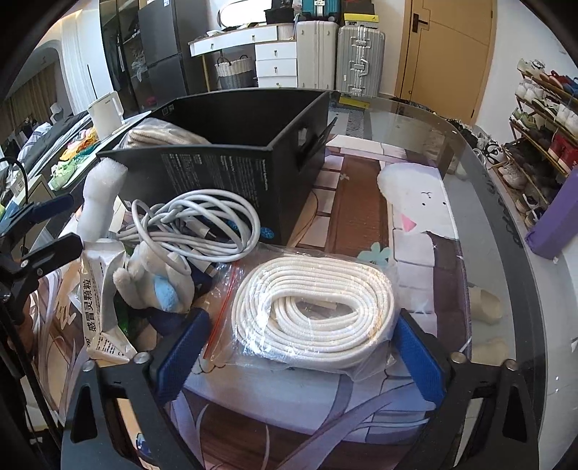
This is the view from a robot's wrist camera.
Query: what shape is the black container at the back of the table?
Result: a rectangular open box
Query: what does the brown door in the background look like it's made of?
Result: wood
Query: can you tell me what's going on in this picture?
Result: a gripper with dark blue fingers is reaching toward a clear bag holding a white coil on a cluttered table, with a black box, cables and a soft toy nearby and suitcases, drawers and a shoe rack in the room behind.
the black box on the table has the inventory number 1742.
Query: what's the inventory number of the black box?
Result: 1742
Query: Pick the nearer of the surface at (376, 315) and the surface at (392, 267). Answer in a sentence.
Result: Between the surface at (376, 315) and the surface at (392, 267), the one that comes first in depth is the surface at (376, 315).
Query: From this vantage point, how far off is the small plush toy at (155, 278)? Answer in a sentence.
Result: The small plush toy at (155, 278) sits 10 cm from the camera.
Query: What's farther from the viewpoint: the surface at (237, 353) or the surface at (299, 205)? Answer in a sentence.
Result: Of the surface at (237, 353) and the surface at (299, 205), the more distant from the viewpoint is the surface at (299, 205).
